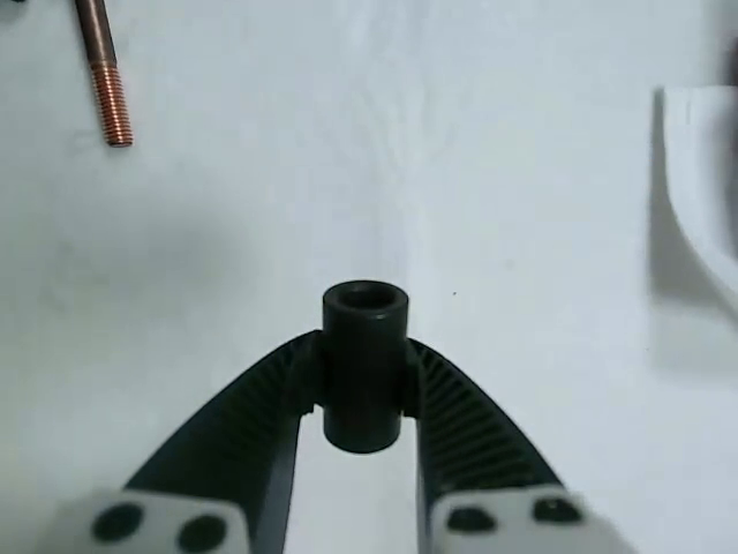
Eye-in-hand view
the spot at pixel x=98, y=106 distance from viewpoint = 20 centimeters
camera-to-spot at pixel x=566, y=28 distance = 22 centimeters
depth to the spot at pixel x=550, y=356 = 22 centimeters
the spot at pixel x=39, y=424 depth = 20 centimeters
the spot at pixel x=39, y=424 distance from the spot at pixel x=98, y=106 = 12 centimeters
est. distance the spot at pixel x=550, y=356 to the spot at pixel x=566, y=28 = 14 centimeters
